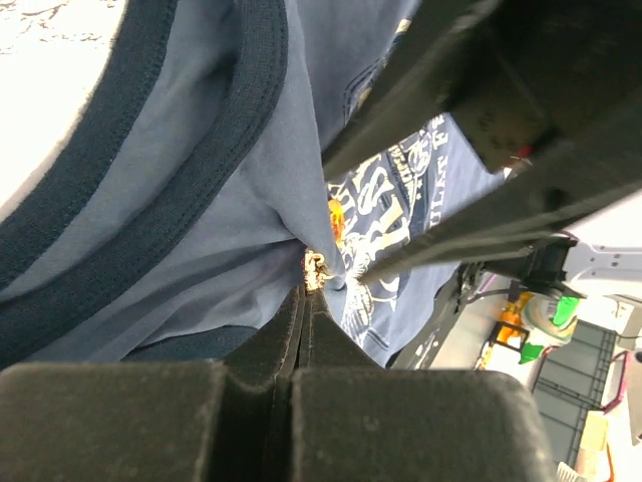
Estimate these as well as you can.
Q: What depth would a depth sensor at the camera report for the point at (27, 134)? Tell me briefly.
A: Estimated at 0.107 m.
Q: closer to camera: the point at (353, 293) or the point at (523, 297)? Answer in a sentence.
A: I'd say the point at (353, 293).
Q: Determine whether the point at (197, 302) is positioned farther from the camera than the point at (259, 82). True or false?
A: true
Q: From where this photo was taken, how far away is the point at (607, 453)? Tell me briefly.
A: Somewhere near 2.064 m.
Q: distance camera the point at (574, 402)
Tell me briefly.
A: Approximately 2.290 m.
